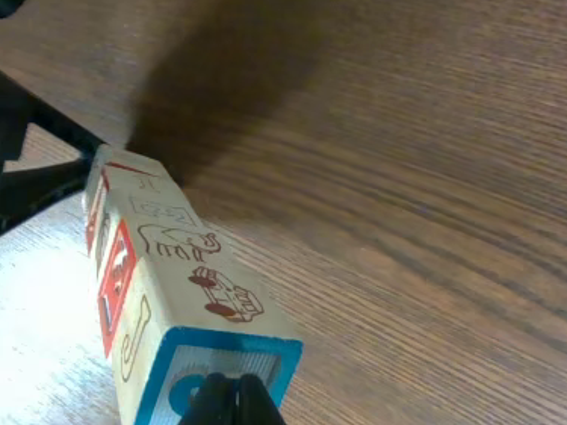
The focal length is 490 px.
Input: How far away from the viewer does the point at [82, 265] sit, in mm?
Output: 250
Input: Estimate the camera's range to the point at [439, 209]. Give it in mm.
Output: 185
Input: The point at [165, 117] closer than the point at [384, 393]? Write 1 for yes and 0 for no.
Output: 0
Input: distance camera the point at [18, 192]
Give it in mm.
Output: 191
Input: depth of the point at [455, 286]
Give it in mm.
Output: 184
Input: quick q: the point at [331, 105] under 110 millimeters from the cam? Write 1 for yes and 0 for no.
Output: 0
